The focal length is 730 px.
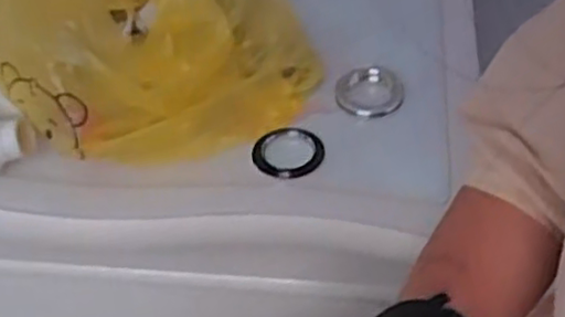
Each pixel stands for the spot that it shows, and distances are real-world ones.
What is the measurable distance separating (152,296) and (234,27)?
0.290 m

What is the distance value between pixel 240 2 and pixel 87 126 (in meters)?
0.239

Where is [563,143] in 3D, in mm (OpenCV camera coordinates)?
(146, -8, 380)

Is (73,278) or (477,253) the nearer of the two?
(477,253)

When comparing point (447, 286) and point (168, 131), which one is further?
point (168, 131)

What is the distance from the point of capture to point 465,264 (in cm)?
38.3

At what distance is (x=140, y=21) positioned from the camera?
795 mm

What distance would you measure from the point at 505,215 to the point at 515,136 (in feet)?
0.150

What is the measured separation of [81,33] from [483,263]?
0.385m

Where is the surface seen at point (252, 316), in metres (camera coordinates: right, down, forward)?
(-0.031, 0.163, 0.759)

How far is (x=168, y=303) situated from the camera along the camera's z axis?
2.493ft

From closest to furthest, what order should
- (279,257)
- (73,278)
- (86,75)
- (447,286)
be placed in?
(447,286) → (86,75) → (279,257) → (73,278)

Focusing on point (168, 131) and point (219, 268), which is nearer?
point (168, 131)

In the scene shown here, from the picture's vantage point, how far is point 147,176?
642mm

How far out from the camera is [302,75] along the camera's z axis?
0.705 meters

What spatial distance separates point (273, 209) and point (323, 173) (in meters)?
0.055

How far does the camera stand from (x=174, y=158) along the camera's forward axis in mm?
645

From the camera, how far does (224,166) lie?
652mm

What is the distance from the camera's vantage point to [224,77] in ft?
2.180

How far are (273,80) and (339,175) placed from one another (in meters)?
0.117

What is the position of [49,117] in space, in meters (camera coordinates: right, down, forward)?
(-0.191, -0.033, 0.602)

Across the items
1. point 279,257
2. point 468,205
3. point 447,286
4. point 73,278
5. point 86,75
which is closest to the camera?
point 447,286

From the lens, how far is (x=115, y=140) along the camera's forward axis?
0.616 metres
